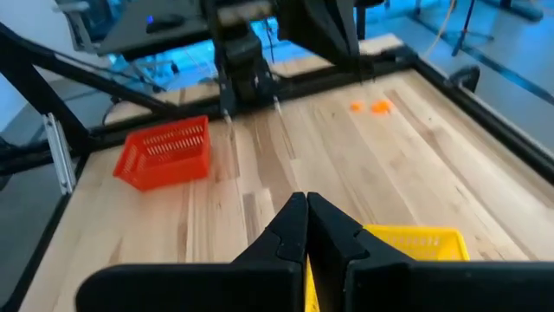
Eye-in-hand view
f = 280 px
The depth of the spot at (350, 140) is 0.488 m.
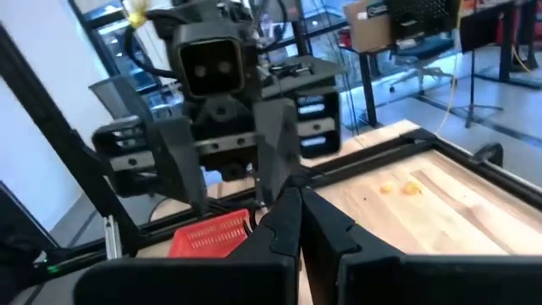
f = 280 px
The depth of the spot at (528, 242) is 0.380 m.
